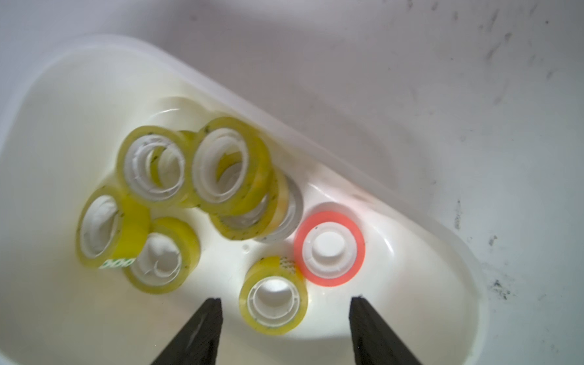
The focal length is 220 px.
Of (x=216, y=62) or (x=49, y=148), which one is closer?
(x=49, y=148)

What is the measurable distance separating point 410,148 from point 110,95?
0.658 feet

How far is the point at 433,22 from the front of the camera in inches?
6.31

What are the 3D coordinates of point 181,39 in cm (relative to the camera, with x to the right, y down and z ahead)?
(-8.0, -9.6, 15.5)

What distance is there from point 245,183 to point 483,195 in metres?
0.181

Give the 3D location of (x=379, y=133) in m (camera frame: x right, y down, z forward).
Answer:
(0.064, -0.034, 0.166)

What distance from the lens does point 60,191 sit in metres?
0.126

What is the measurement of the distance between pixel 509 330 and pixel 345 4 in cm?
26.9

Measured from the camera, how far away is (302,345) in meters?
0.180

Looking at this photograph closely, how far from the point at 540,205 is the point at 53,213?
338mm

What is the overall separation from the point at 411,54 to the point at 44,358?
0.291 meters

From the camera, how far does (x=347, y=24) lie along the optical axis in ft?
0.520

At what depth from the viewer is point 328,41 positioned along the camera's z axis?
159mm

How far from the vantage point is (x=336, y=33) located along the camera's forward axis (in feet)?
0.521

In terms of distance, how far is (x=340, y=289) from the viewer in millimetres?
175

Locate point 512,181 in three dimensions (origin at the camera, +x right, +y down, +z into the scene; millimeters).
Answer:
(166, -1, 173)

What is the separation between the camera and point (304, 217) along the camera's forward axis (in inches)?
6.64

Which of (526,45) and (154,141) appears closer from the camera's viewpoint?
(154,141)

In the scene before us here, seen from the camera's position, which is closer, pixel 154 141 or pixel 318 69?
pixel 154 141

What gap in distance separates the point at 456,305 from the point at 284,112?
14.8 cm

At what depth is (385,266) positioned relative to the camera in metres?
0.174
